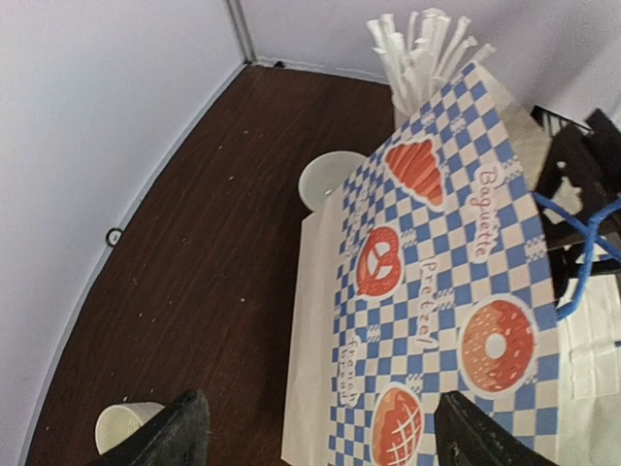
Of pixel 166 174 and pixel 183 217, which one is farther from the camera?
pixel 166 174

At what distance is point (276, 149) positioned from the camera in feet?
1.885

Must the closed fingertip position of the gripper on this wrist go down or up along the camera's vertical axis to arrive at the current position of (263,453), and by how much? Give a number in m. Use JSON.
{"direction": "down", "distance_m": 0.222}

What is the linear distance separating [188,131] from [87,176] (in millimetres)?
245

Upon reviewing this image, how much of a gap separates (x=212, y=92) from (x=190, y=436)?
0.767m

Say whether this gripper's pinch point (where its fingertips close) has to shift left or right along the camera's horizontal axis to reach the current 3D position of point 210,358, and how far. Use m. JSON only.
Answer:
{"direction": "left", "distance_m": 0.155}

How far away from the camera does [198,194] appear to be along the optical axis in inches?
21.69

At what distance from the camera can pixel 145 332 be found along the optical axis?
1.471ft

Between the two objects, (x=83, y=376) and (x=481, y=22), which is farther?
(x=481, y=22)

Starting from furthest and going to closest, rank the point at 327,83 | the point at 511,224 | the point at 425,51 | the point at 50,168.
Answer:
the point at 327,83 → the point at 50,168 → the point at 425,51 → the point at 511,224

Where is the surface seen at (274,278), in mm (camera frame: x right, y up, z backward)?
(-65, -51, -467)

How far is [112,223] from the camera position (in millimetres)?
545

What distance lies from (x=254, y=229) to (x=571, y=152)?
17.29 inches

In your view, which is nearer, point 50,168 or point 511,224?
point 511,224

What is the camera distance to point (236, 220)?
1.694 feet

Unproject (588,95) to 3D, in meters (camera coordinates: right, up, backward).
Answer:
(0.561, 0.306, -0.472)

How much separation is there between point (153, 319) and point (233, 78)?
22.70 inches

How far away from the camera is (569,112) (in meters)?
0.533

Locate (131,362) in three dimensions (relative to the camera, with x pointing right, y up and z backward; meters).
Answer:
(-0.293, -0.187, -0.428)

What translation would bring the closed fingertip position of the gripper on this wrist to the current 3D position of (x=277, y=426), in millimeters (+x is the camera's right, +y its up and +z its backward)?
(-55, -185, -282)

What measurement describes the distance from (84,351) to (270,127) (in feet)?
1.766

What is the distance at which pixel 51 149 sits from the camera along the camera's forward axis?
37.6 centimetres

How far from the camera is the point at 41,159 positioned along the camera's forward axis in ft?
1.189

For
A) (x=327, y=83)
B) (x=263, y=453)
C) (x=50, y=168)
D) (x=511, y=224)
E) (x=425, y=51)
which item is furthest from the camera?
(x=327, y=83)

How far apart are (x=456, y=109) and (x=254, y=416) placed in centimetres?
41.1

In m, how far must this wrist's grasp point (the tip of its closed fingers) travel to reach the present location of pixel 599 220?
0.161

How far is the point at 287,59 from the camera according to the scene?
74.2cm
